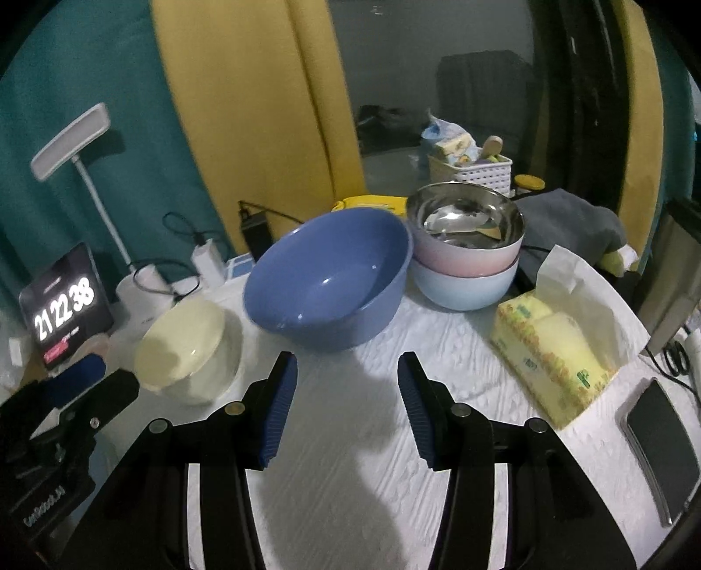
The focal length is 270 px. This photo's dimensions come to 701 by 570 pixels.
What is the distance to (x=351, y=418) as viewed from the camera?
206mm

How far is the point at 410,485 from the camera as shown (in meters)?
0.152

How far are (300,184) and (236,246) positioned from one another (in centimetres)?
14.6

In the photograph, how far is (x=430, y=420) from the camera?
72 millimetres

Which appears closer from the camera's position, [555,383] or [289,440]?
[555,383]

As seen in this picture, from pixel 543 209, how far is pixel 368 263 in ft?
0.821

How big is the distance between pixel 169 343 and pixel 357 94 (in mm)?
622

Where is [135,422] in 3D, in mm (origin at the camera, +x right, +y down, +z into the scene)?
(-253, 164, 216)

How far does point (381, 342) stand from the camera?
0.859 feet

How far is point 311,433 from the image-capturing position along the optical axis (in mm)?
201

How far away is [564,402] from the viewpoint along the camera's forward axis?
0.133m

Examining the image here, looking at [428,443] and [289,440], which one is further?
[289,440]

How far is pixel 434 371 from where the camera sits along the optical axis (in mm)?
223

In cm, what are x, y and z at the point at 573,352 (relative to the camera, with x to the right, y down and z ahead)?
(16.5, 4.8, 14.0)

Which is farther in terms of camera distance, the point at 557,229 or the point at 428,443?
the point at 557,229

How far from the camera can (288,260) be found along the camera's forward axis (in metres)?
0.292

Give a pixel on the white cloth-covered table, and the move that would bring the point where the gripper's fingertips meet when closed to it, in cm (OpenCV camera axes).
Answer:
(350, 504), offset (0.2, 12.2, 1.9)

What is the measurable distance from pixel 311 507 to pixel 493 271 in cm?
24.0
